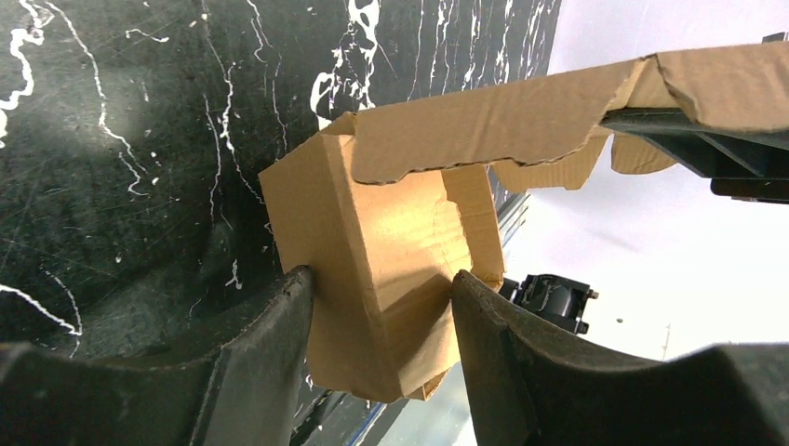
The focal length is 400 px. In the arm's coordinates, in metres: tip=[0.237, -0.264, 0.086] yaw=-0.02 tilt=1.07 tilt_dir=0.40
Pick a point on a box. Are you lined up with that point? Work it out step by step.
Box: pixel (381, 213)
Going straight down, the gripper lands at: (245, 225)
Error right in the image ≈ -0.004 m
Error up in the image ≈ 0.028 m
Image right, in the arm's axes = (cos(yaw), sin(yaw)) = (cos(-0.02), sin(-0.02)) = (1.000, -0.020)
Image up, in the arm's axes = (-sin(yaw), cos(yaw)) = (0.020, 1.000)
Move = error right · image right + error up · image up = -0.004 · (1.000, -0.020) + 0.028 · (0.020, 1.000) = (-0.003, 0.028) m
New position = tip + move = (0.237, -0.264) + (-0.003, 0.028) = (0.234, -0.236) m
Distance to move = √((-0.003)² + 0.028²) = 0.028 m
Lined up (within 0.02 m)? 0.028 ≥ 0.02, so no
